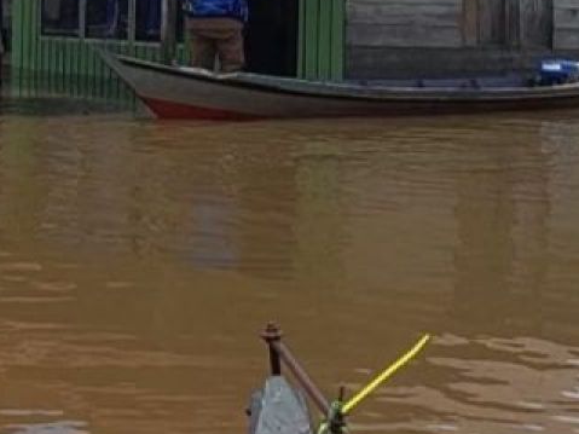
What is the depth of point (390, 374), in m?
3.52
